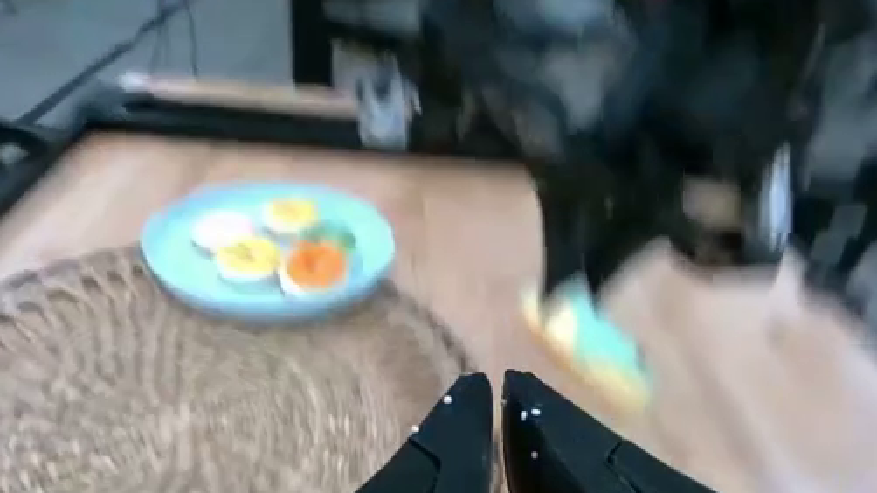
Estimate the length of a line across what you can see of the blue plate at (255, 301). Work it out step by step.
Physical span ~ 18.1 cm
Edges: (142, 252), (393, 252)
Apparent span = 393 - 142 = 251 px
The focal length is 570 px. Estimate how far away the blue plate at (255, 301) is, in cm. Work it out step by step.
Distance = focal length * physical span / apparent span = 570 * 18.1 / 251 = 41.1 cm
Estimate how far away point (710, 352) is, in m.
0.435
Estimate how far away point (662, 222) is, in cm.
28.6
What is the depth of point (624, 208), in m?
0.278
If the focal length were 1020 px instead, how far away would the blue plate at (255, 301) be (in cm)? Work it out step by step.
Distance = focal length * physical span / apparent span = 1020 * 18.1 / 251 = 73.6 cm
